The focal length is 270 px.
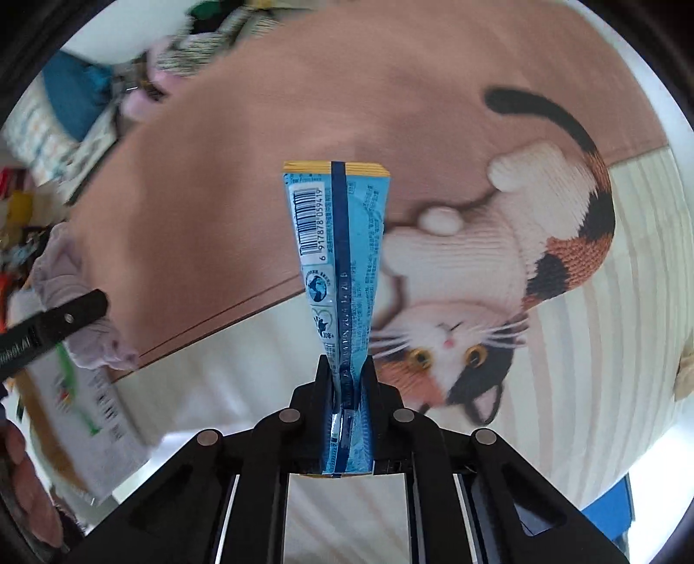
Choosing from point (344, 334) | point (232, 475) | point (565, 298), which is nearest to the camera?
point (232, 475)

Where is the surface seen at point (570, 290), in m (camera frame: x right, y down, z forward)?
(0.164, -0.003, 0.144)

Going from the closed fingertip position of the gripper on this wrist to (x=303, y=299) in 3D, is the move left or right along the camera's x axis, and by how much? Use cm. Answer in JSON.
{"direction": "left", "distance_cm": 2.7}

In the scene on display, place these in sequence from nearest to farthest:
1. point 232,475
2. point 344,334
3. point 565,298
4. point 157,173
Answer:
point 232,475 < point 344,334 < point 565,298 < point 157,173

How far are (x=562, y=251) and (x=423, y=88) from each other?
0.15 m

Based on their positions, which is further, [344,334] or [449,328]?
[449,328]

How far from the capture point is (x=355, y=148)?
0.15m

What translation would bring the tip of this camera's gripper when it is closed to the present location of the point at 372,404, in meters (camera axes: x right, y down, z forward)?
(0.008, -0.001, -0.048)

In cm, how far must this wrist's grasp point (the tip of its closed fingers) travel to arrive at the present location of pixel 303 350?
5.4

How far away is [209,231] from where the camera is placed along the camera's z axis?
6.82 inches

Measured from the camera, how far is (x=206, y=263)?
17.7 cm

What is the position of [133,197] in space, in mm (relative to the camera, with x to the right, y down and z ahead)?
(-197, -90, 180)

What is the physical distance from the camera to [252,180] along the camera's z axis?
165 millimetres

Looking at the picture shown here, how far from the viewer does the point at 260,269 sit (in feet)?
0.56

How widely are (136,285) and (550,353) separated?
0.35 metres

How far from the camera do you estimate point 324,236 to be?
0.08 m

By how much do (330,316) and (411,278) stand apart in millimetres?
89

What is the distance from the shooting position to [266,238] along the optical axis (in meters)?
0.17

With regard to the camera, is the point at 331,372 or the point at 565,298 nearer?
the point at 331,372

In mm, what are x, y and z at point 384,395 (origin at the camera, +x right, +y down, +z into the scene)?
(14, 36, 90)

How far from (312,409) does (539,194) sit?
0.622 ft

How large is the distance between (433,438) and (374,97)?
0.19 meters

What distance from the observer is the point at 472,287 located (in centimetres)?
15.5

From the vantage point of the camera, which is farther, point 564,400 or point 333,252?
point 564,400

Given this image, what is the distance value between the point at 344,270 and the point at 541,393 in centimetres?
18.9

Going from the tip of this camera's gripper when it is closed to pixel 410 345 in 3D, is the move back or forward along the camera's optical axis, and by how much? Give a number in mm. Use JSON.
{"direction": "forward", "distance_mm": 35}

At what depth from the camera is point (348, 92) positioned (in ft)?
0.49
